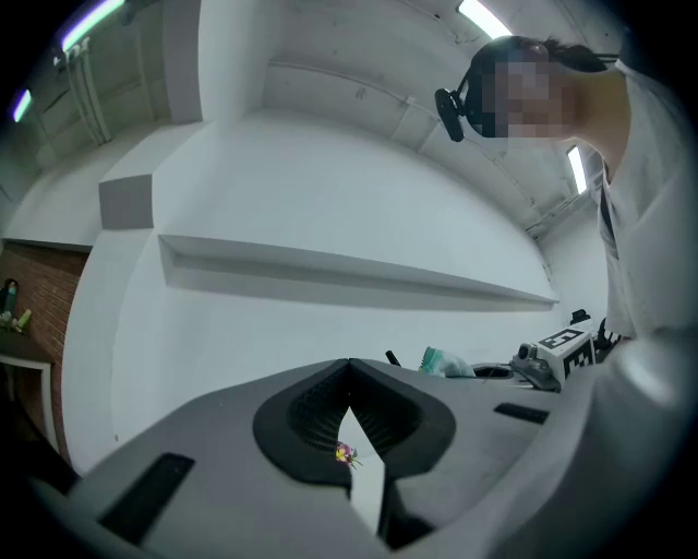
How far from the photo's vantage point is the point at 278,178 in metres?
0.716

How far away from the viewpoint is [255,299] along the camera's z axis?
62.0cm

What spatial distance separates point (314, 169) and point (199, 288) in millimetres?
840

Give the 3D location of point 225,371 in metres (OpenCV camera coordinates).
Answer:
(-0.442, 0.335, 0.473)

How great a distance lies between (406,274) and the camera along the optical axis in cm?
80.5

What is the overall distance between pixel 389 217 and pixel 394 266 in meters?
0.292

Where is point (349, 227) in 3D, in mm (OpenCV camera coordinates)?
(13, -233, 713)

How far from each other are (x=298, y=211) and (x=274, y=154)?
1.698 feet

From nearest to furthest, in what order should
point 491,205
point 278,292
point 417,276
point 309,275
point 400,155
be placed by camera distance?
point 278,292 → point 309,275 → point 417,276 → point 400,155 → point 491,205

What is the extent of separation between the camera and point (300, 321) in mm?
643

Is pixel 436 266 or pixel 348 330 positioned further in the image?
pixel 436 266

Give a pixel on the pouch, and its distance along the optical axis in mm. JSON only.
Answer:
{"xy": [449, 364], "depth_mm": 160}

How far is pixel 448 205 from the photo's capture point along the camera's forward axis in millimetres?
1184

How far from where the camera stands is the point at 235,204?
58.2 centimetres

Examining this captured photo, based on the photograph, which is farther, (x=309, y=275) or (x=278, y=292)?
(x=309, y=275)

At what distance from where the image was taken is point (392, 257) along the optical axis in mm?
720

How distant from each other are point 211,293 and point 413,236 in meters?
1.004

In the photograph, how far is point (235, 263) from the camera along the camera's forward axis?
2.108ft
